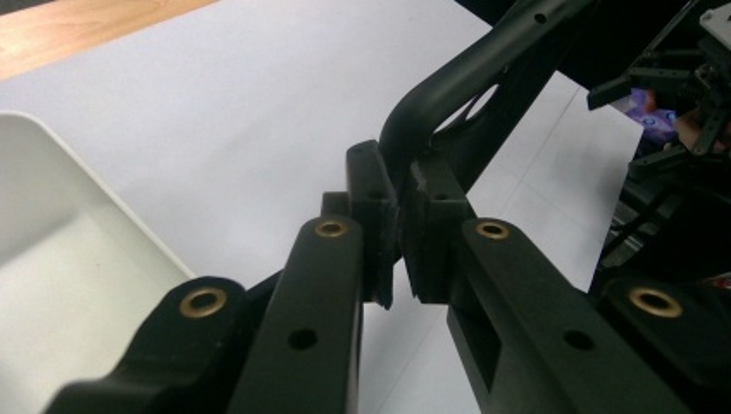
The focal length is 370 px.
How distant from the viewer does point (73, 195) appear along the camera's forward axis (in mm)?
244

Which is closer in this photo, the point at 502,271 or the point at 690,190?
the point at 502,271

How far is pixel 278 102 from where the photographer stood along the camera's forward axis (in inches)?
14.67

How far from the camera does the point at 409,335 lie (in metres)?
0.29

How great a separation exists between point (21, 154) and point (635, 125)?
67.1 centimetres

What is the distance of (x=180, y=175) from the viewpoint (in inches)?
11.92

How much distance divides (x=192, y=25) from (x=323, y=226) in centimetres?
41.0

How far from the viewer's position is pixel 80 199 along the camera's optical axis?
0.25 meters

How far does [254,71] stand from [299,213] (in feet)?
0.56

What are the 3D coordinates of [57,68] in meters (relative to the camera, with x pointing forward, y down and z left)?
(0.323, -0.121, 0.267)

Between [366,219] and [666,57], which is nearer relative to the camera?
[366,219]

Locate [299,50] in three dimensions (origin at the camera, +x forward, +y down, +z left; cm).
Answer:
(42.1, -17.6, 7.3)

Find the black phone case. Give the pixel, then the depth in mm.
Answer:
(466,78), 102 mm

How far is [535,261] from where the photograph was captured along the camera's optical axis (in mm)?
69

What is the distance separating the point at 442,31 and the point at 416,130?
1.595ft

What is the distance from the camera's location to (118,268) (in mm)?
251

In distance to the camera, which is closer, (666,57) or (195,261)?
(195,261)

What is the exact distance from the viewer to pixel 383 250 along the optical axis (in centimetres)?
8.9
